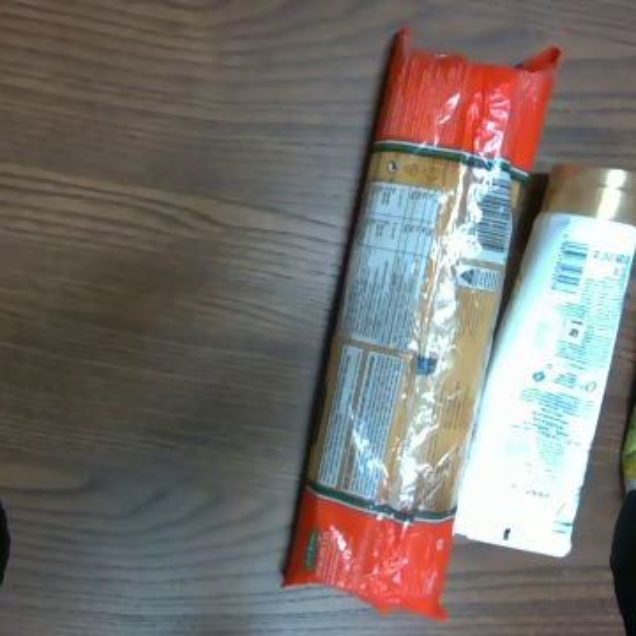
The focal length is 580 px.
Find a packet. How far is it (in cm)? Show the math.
Pixel: (463, 108)
Edges: (364, 597), (473, 64)
Apparent size = sqrt((473 - 364)**2 + (597 - 64)**2) = 544 px
Actual size ~ 27.2 cm
Distance = focal length * actual size / apparent size = 580 * 27.2 / 544 = 29.0 cm
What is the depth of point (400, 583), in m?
0.295
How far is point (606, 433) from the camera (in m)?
0.336
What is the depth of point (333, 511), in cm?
29.8
